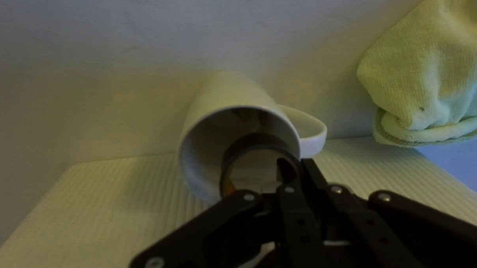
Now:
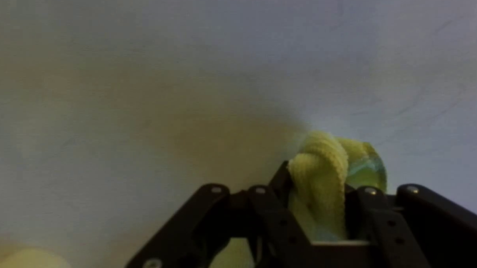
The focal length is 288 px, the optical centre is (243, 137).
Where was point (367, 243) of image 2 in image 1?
on the gripper
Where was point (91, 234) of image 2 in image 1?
[276, 52]
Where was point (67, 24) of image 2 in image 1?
out of view
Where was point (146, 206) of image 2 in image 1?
[325, 16]
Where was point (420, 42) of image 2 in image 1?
out of view
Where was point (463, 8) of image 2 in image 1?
out of view
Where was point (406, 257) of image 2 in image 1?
on the gripper
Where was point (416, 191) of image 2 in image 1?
on the gripper
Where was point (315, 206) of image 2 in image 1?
on the gripper
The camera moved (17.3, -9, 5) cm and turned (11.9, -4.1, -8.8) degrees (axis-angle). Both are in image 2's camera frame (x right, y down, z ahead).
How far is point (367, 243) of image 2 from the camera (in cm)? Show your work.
In image 1: it moves with the camera, so can't triangulate
Depth ~ 9.0 cm
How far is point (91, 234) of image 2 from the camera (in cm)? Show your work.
In image 1: (276, 52)
Lens distortion: small
Corrected for the turn = (276, 52) rotated by (-11.9, 4.1, 8.8) degrees = (303, 121)
Shift in x = 303 - 91 = 212 px
Pixels from centre = 303 - 243 = 60 px
Depth = (focal length * move right - pixels from centre * move ahead) / shift = (288 * 17.3 - 60 * 5) / 212 = (4982.4 - 300) / 212 = 4682.4 / 212 = 22.1 cm
